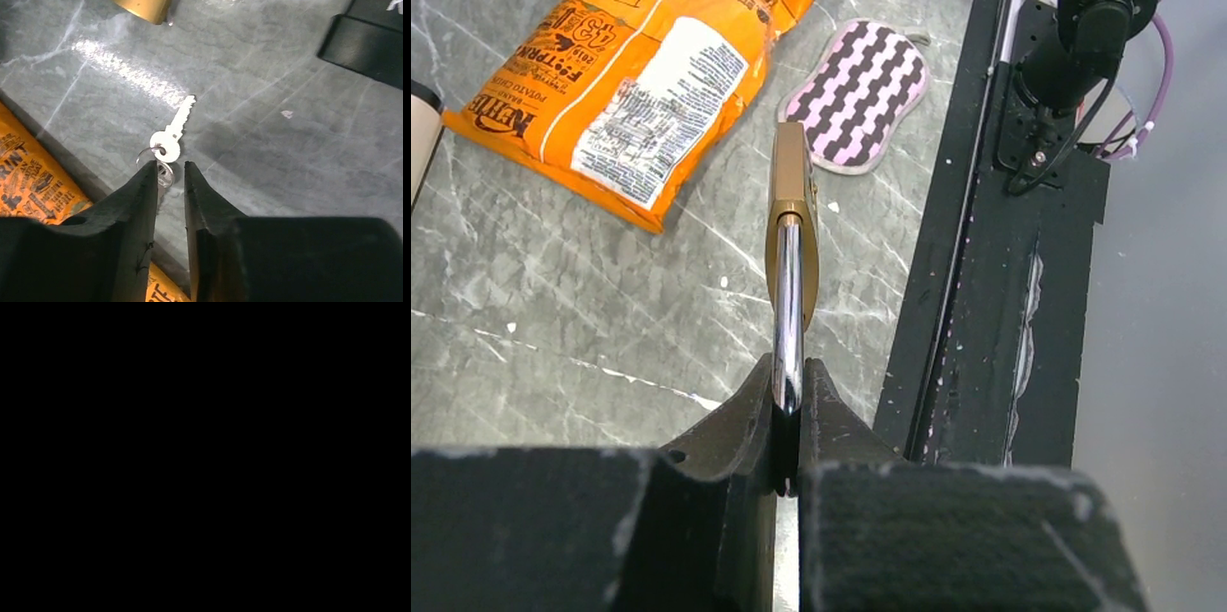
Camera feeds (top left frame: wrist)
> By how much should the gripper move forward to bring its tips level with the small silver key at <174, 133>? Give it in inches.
1.1in.
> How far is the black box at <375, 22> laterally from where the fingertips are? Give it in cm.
7.2cm right.
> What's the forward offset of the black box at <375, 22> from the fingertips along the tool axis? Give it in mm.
11mm.
